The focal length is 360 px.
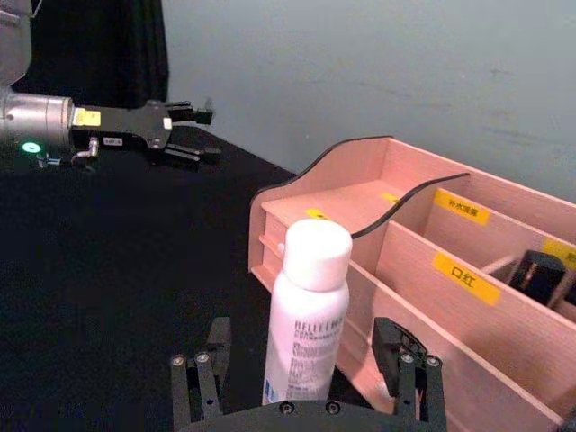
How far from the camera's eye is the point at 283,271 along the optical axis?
0.194 meters

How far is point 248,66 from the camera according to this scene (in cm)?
69.7

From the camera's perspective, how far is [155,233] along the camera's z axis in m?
0.439

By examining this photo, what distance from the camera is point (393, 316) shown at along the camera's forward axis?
0.235 metres

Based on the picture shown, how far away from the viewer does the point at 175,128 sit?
0.876 metres

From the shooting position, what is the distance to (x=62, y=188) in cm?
51.9

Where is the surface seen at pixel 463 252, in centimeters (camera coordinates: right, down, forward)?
(15.6, 3.2, 31.0)

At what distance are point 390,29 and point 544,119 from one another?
21.8 cm

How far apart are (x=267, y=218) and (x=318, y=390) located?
0.179 metres

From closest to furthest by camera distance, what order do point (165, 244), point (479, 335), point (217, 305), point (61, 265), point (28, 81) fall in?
point (479, 335) < point (217, 305) < point (61, 265) < point (165, 244) < point (28, 81)

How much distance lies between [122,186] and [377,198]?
38.6 cm

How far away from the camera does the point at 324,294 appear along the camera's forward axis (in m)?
0.185

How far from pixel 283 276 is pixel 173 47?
89.4 cm

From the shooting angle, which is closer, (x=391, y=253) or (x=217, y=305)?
(x=391, y=253)

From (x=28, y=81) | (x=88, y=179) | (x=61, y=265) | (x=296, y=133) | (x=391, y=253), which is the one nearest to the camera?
(x=391, y=253)

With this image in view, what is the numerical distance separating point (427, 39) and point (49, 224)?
20.24 inches

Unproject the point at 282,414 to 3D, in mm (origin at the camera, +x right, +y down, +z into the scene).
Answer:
(-1, 57, 100)

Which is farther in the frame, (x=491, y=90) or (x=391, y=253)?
(x=491, y=90)

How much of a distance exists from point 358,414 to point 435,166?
32.6 centimetres

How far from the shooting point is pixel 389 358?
0.467ft

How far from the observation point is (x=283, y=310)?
0.193 meters

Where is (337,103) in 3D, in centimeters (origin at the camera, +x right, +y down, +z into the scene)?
(8.1, -17.8, 55.7)

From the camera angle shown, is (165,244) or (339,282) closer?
(339,282)
